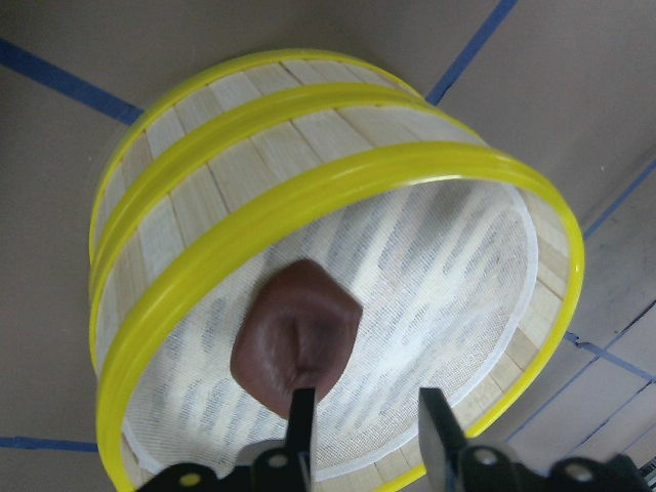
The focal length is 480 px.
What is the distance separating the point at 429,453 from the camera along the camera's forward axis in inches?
5.62

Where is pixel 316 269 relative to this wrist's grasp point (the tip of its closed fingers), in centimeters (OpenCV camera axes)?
(-1.8, -4.9, 3.0)

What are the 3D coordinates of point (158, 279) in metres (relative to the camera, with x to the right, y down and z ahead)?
(-0.051, 0.009, 0.140)

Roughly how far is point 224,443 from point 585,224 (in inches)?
13.63

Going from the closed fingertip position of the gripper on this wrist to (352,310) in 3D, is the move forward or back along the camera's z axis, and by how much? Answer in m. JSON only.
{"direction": "forward", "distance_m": 0.036}

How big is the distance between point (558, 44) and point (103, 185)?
26.9cm

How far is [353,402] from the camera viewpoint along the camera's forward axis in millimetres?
271

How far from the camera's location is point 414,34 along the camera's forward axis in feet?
0.814

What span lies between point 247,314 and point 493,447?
0.107 m

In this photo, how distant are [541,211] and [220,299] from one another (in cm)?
13.9

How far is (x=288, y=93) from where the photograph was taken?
0.184m

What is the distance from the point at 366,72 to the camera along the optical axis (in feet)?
0.734

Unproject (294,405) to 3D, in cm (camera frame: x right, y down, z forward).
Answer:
(-1.1, 4.7, 14.3)

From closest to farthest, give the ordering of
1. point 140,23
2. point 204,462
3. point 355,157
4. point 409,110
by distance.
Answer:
point 355,157, point 409,110, point 140,23, point 204,462

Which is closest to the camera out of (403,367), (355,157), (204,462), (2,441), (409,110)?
(355,157)

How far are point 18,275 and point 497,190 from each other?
24.1 centimetres

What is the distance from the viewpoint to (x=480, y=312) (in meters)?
0.260

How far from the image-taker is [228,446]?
0.239 meters

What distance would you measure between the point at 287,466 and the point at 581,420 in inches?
29.77

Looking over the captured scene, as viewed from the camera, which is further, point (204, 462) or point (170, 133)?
point (204, 462)

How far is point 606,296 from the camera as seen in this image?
50.8cm

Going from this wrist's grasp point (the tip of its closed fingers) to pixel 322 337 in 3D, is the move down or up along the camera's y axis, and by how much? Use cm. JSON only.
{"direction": "up", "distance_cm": 2.1}

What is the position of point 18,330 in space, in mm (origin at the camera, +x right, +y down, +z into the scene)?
(-175, 46, 266)

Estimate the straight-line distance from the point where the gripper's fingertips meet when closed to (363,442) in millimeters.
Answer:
140

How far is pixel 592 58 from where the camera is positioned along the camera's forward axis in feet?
0.995
